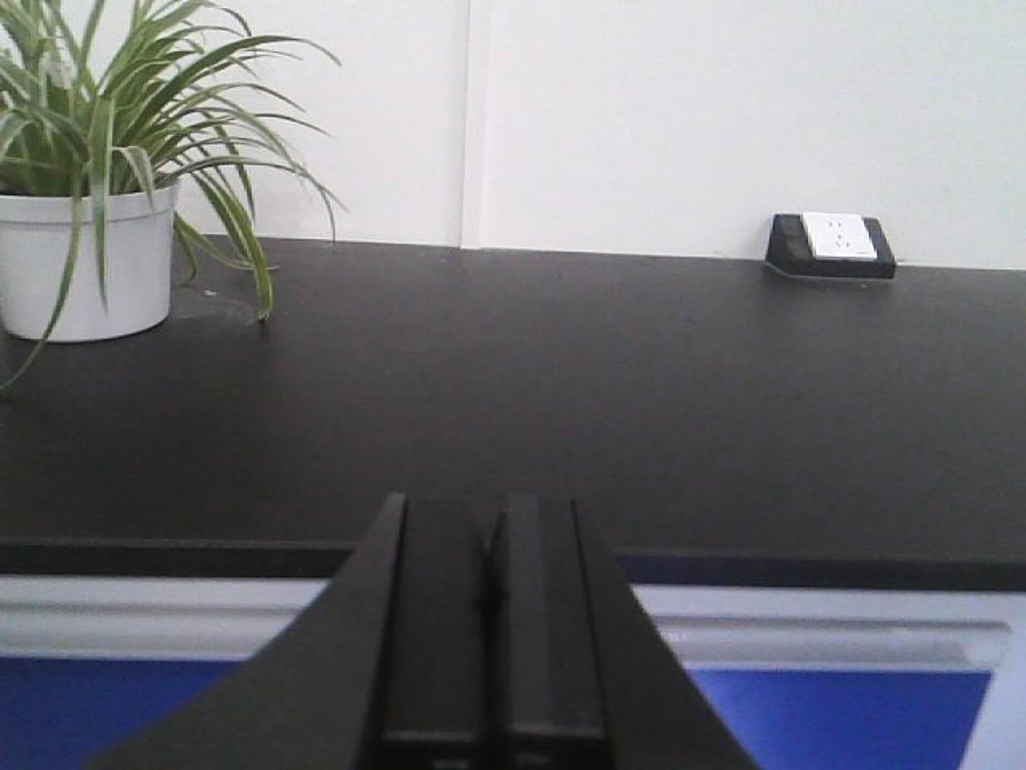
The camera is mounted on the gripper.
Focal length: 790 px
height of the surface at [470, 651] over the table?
~19.3 centimetres.
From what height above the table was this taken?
~25.4 centimetres.
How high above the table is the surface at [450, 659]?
~19.4 centimetres.
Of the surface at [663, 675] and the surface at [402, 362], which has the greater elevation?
The surface at [663, 675].
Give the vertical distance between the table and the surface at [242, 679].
~19.8 centimetres.
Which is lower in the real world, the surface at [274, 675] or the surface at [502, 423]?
The surface at [502, 423].
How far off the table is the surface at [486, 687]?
~19.4 centimetres.
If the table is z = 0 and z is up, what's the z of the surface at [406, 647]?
~19.3 centimetres.
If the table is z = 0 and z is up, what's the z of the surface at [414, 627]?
~19.3 centimetres.
